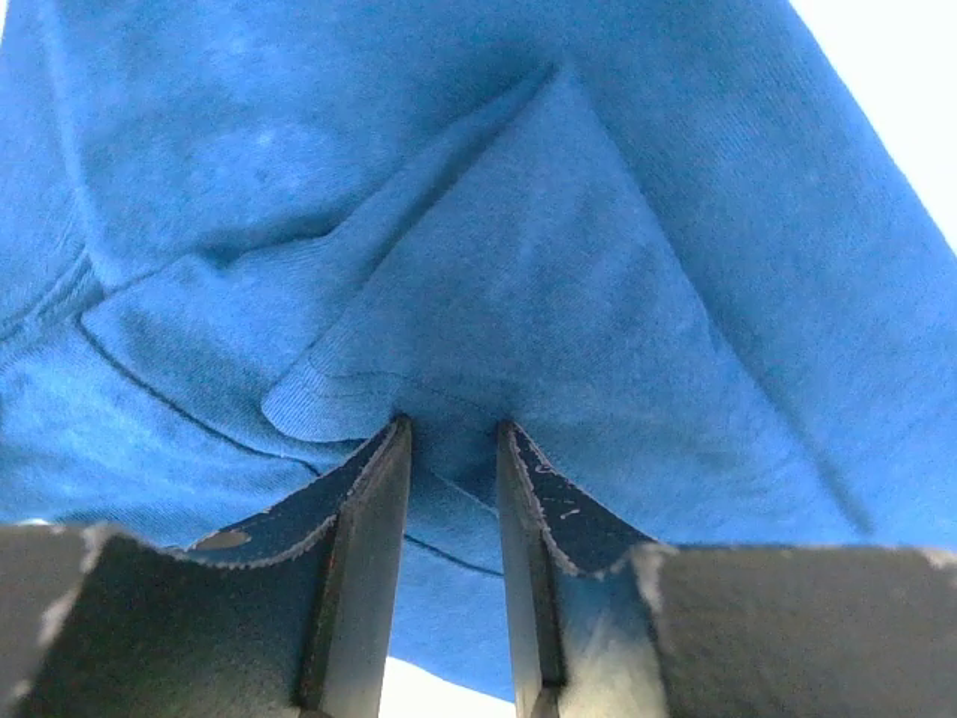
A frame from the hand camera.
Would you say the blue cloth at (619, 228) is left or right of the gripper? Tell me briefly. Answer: Should be right.
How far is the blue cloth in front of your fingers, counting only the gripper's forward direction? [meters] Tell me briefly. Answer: Something like 0.016 metres.
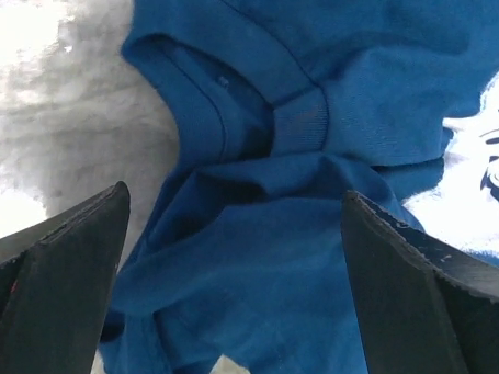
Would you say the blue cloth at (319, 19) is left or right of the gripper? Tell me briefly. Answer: Should be right.
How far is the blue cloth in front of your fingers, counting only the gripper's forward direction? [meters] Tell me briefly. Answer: Something like 0.074 metres.
